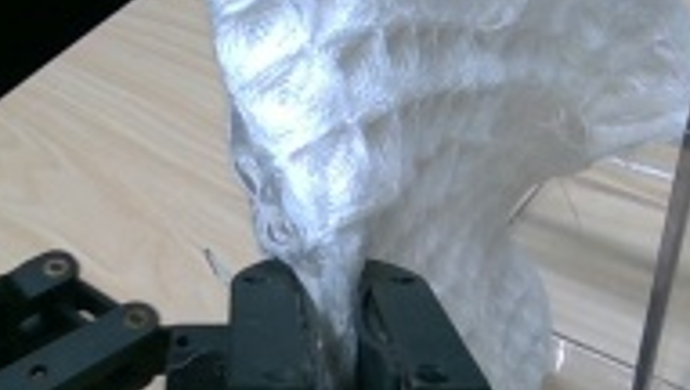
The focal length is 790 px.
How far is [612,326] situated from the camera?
0.254 m

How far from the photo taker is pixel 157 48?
435 millimetres

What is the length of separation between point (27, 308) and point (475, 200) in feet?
0.303

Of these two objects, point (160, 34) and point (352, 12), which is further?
point (160, 34)

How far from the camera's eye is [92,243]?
1.078 feet

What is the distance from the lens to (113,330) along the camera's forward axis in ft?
0.493

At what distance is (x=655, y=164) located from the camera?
0.301 m

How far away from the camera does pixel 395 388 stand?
0.078 metres

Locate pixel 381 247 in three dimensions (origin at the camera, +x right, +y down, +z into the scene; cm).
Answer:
(0.5, 0.8, 11.6)

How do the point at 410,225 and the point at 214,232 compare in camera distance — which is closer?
the point at 410,225

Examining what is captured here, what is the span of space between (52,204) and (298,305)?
0.293 m

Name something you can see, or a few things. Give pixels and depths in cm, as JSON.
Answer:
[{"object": "white waffle-weave cloth", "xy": [428, 55], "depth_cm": 12.2}]

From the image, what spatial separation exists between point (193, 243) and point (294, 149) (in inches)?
8.88

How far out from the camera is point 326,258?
97 mm

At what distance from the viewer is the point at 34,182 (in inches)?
14.50

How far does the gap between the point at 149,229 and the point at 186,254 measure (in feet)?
0.085

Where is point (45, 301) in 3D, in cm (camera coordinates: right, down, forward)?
(-6.2, 2.2, 15.6)

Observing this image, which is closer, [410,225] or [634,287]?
[410,225]
